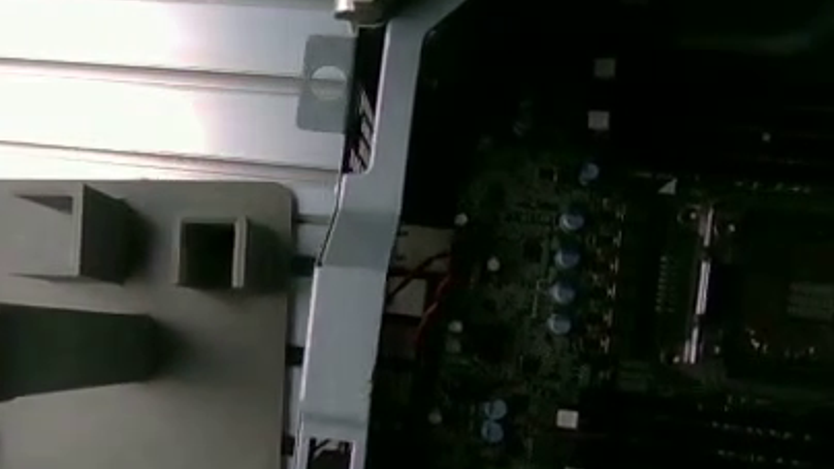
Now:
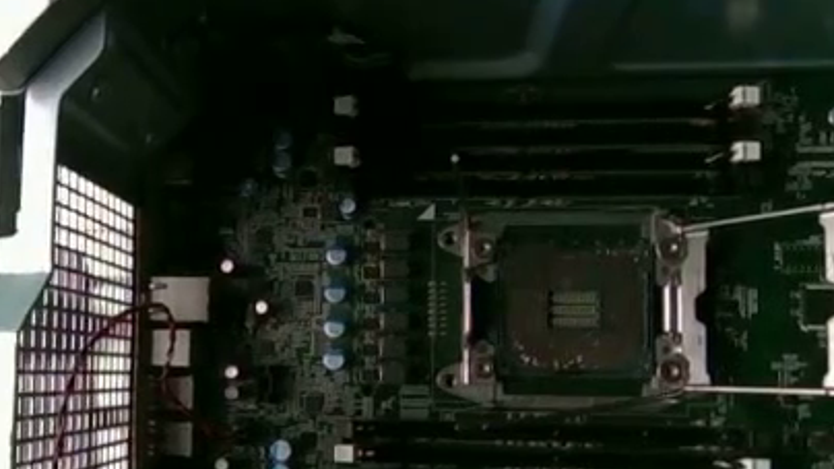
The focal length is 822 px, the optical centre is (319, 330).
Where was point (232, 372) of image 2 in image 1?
[456, 327]
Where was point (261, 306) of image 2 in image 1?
[493, 264]
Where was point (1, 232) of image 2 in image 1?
[348, 168]
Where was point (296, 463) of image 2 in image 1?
[507, 423]
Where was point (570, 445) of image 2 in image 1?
[789, 435]
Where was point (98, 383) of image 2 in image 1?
hidden
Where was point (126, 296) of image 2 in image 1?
hidden
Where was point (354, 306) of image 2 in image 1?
[582, 274]
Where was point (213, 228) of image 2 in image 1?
[446, 179]
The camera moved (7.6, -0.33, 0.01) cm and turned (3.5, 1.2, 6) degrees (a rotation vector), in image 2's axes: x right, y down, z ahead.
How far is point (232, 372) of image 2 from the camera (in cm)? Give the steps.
Same point in image 1: (456, 327)
Lens distortion: small
Corrected for the turn = (456, 327) rotated by (-3.5, -1.2, -6) degrees = (440, 364)
Shift in x = 440 - 232 = 208 px
Pixels from centre = 440 - 319 = 121 px
Depth = (focal length * move right - pixels from centre * move ahead) / shift = (822 * 7.6 - 121 * 0.01) / 208 = (6247.2 - 1.21) / 208 = 6245.99 / 208 = 30.0 cm
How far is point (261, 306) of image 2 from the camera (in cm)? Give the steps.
Same point in image 1: (493, 264)
Lens distortion: small
Corrected for the turn = (493, 264) rotated by (-3.5, -1.2, -6) degrees = (469, 298)
Shift in x = 469 - 261 = 208 px
Pixels from centre = 469 - 319 = 150 px
Depth = (focal length * move right - pixels from centre * move ahead) / shift = (822 * 7.6 - 150 * 0.01) / 208 = (6247.2 - 1.5) / 208 = 6245.7 / 208 = 30.0 cm
